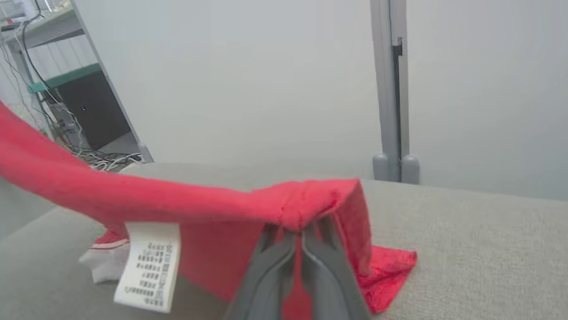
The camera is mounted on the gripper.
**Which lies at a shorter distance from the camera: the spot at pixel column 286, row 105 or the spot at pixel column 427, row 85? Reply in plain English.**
That would be the spot at pixel column 427, row 85.

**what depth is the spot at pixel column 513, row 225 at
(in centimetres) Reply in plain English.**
Maybe 31.3 cm.

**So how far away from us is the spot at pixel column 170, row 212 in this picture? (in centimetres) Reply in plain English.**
About 11.0 cm from the camera.

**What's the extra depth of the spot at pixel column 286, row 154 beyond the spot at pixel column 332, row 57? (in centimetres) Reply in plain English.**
I'd say 20.5 cm.

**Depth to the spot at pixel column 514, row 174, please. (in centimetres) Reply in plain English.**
I'd estimate 62.2 cm.

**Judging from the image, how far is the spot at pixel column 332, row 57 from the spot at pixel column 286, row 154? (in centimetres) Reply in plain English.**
approx 31.4 cm

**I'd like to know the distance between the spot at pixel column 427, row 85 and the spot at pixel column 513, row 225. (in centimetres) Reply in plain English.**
Estimated: 39.9 cm.

